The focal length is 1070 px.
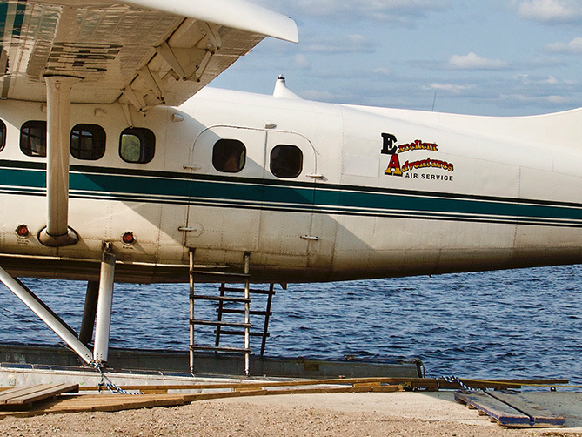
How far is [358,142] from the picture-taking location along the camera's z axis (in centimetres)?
1141

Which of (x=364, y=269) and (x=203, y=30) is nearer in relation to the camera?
(x=203, y=30)

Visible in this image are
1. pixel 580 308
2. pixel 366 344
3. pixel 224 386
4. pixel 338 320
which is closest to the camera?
pixel 224 386

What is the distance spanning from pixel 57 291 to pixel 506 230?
77.0 ft

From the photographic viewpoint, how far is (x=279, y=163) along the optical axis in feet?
37.0

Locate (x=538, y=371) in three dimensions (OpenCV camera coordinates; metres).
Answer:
(4.35, 2.68, 18.98)

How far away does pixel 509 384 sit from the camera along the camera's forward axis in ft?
39.3

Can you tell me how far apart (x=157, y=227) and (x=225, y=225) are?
2.37 ft

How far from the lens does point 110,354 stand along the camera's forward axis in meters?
12.1

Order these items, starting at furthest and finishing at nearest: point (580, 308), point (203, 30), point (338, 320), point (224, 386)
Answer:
point (580, 308) > point (338, 320) > point (224, 386) > point (203, 30)

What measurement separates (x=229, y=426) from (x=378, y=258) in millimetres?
3564

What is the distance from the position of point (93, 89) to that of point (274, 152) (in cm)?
206

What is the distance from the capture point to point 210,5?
7060 millimetres

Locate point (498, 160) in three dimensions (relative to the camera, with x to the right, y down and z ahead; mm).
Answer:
(2237, -625, 11623)

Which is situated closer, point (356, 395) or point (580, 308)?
point (356, 395)

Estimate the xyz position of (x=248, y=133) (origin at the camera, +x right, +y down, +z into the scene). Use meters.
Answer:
(-0.45, -0.89, 11.20)

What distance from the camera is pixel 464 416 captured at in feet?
31.0

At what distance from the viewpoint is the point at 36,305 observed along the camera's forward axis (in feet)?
35.0

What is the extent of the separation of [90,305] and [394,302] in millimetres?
20536

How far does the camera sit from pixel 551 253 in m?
11.9

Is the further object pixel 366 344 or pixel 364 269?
pixel 366 344

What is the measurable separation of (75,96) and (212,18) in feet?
12.9

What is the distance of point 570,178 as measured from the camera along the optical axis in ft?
38.4
